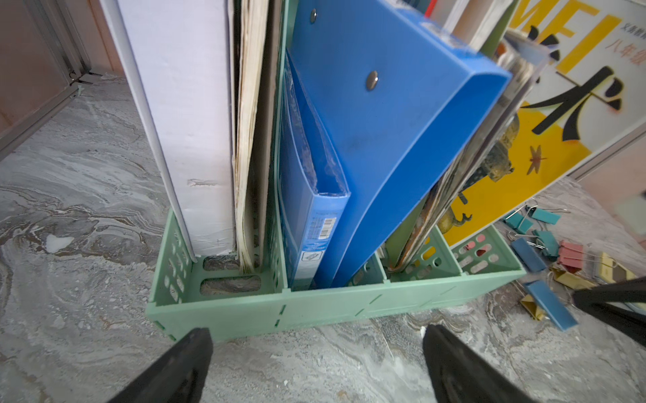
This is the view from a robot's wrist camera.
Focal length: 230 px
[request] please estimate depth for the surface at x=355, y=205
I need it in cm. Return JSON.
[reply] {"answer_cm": 11.9}
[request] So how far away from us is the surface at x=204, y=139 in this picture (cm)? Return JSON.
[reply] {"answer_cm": 13.4}
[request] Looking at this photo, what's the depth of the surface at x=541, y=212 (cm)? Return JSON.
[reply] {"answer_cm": 43.3}
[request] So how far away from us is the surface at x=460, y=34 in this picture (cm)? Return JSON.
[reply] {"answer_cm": 11.0}
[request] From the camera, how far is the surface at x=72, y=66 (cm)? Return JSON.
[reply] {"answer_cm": 37.0}
